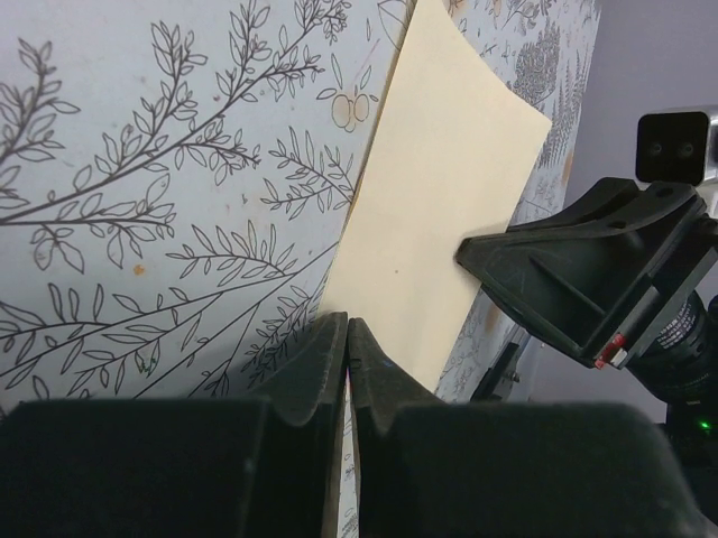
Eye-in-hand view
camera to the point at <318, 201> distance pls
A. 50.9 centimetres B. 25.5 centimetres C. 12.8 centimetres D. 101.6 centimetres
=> C.
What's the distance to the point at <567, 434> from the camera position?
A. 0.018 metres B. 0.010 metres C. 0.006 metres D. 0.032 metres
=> D.
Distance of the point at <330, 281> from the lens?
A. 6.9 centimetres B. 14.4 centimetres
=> B.
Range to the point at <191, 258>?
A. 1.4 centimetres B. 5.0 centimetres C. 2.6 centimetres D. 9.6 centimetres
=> D.
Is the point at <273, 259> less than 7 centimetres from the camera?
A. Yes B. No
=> B.
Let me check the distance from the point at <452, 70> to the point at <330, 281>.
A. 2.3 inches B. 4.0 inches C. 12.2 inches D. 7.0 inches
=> B.
